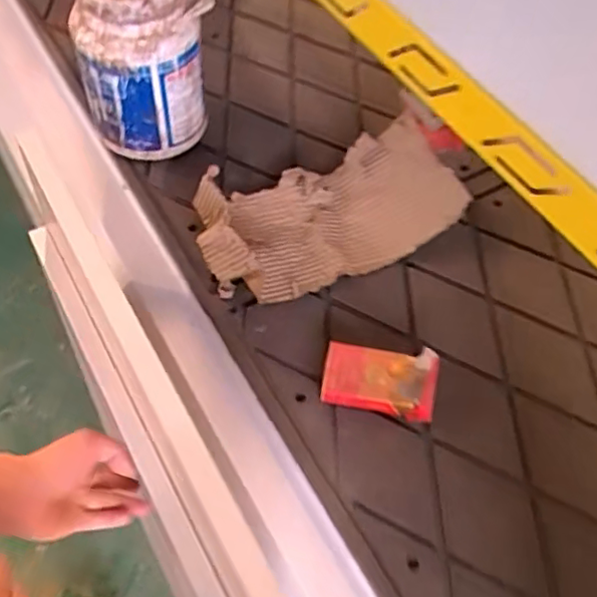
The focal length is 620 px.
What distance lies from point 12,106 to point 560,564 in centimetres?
90.9

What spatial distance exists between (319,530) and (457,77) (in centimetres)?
40.5

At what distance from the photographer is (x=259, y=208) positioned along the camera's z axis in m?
0.710

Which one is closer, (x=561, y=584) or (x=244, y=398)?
(x=561, y=584)

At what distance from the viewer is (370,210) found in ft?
2.325

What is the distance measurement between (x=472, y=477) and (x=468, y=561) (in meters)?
0.072

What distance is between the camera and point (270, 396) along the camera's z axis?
24.14 inches

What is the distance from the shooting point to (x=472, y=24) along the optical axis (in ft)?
2.059

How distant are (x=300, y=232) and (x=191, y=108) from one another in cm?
19.1

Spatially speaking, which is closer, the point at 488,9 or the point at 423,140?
the point at 488,9

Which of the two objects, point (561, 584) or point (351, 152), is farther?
point (351, 152)

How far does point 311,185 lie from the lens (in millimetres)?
727

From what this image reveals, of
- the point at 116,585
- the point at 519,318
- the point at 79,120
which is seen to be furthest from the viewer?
the point at 116,585

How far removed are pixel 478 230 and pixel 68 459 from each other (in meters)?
0.507

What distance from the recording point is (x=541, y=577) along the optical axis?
1.721 ft

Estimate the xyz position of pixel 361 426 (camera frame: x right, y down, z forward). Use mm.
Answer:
(60, 122, 596)

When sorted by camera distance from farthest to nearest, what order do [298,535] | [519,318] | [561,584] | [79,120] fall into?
1. [79,120]
2. [519,318]
3. [298,535]
4. [561,584]

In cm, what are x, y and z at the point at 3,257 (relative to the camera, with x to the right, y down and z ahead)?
(-76.5, -10.7, 160.3)

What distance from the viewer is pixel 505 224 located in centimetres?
75.4

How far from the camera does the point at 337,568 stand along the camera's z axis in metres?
0.560

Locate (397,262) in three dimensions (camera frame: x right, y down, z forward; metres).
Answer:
(0.111, -0.040, 0.698)

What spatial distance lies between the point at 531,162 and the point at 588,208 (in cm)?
5.2

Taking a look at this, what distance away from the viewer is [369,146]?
714mm
